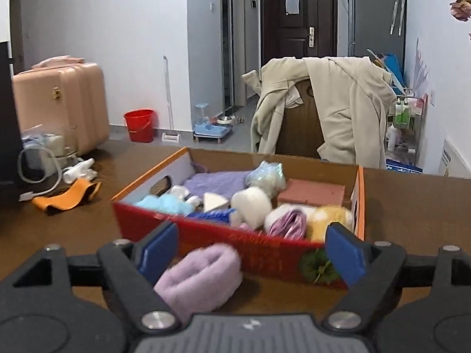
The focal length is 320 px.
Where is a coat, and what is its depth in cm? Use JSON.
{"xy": [349, 105], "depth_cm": 110.1}
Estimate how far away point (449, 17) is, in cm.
126.3
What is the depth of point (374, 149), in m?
1.073
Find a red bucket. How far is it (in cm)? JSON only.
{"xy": [140, 124], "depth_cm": 295.3}
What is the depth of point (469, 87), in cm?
104.6
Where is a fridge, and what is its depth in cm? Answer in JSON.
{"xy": [375, 12], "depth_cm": 256.1}
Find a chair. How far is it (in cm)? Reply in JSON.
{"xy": [301, 122], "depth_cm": 118.5}
